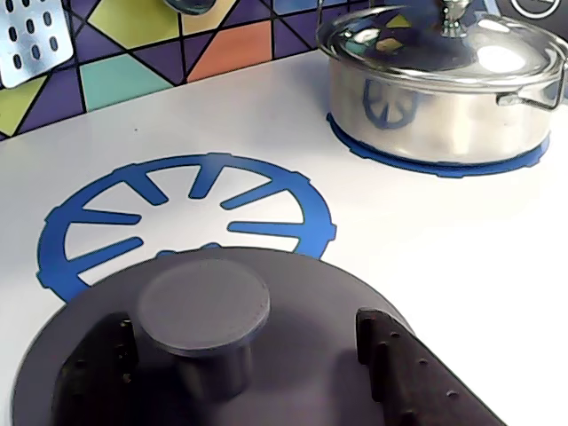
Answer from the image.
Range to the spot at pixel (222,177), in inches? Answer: Its depth is about 9.0 inches.
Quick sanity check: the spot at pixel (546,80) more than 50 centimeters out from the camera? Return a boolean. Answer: false
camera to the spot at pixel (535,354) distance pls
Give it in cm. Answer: The camera is 14.5 centimeters from the spot at pixel (535,354).
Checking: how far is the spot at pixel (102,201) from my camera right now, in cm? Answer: Looks like 21.5 centimeters.
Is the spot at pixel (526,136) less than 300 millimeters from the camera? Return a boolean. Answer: true
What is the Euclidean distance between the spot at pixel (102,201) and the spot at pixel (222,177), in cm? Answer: Straight line: 4.7 centimeters.
